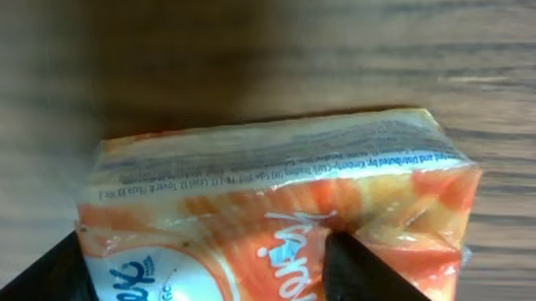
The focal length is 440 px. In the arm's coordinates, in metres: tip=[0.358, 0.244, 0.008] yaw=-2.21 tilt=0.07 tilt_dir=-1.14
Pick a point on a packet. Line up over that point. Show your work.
Packet: at (215, 203)
Going straight down, the gripper lands at: (215, 252)
Offset right in the image ≈ 0.000 m
Offset up in the image ≈ 0.018 m
Image right, in the arm's axes = (cos(yaw), sin(yaw)) = (cos(-2.21), sin(-2.21)) = (-0.597, -0.803)
Image up, in the arm's axes = (-sin(yaw), cos(yaw)) = (0.803, -0.597)
Move = offset right × image right + offset up × image up = 0.000 × (-0.597, -0.803) + 0.018 × (0.803, -0.597) = (0.014, -0.011) m
Target = tip + move = (0.358, 0.244) + (0.014, -0.011) = (0.372, 0.233) m
Distance to move = √(0.014² + (-0.011)²) = 0.018 m
Lined up already (within 0.02 m)? 0.018 < 0.02, so yes
